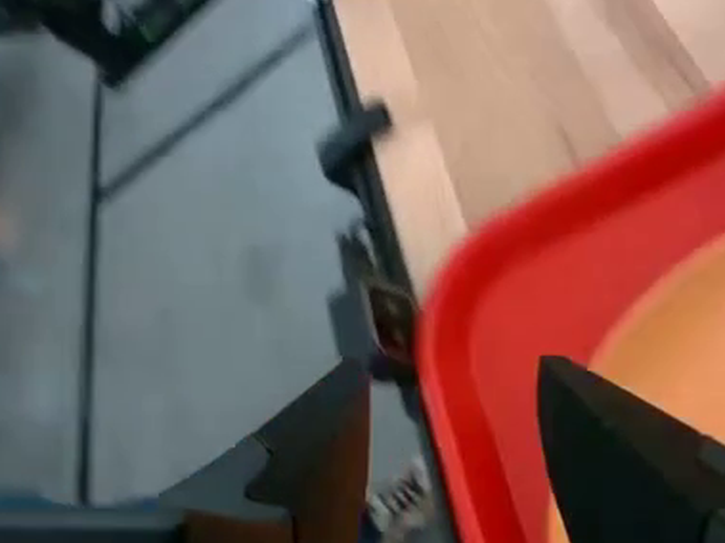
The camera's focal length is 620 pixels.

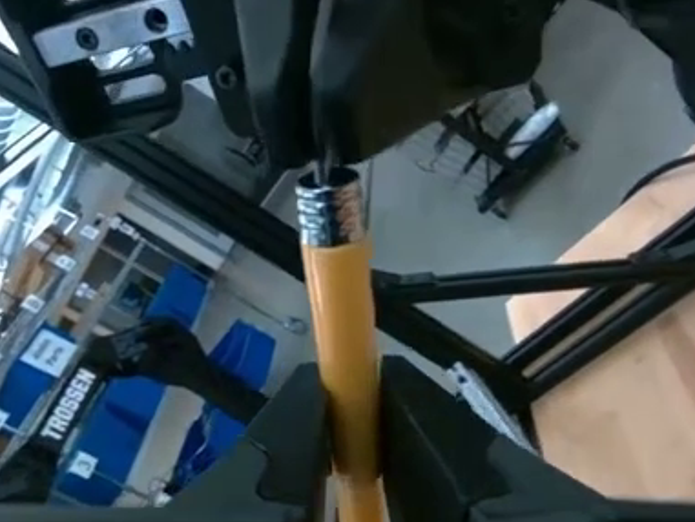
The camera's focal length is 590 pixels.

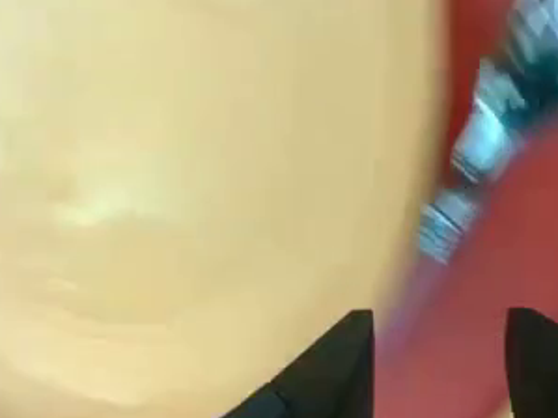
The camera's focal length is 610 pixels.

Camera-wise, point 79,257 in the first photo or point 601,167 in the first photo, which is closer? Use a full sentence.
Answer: Between point 79,257 in the first photo and point 601,167 in the first photo, the one closer to the camera is point 601,167 in the first photo.
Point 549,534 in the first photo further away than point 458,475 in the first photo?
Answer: No.
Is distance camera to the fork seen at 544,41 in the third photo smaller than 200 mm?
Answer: Yes.
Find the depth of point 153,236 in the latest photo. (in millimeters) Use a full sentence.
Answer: From the look of it, point 153,236 in the latest photo is 182 mm from the camera.
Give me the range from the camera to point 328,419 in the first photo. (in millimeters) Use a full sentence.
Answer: The estimated depth of point 328,419 in the first photo from the camera is 79 mm.
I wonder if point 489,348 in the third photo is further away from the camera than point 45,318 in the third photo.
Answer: No.
